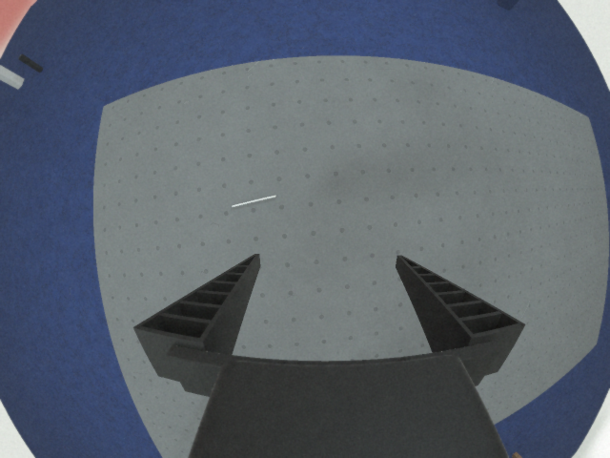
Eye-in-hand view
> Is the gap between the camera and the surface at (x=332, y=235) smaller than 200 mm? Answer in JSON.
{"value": false}
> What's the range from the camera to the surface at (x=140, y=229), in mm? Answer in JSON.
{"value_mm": 248}
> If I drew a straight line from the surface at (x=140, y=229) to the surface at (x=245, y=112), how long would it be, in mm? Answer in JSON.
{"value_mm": 186}
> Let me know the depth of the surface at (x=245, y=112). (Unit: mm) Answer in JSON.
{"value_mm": 253}
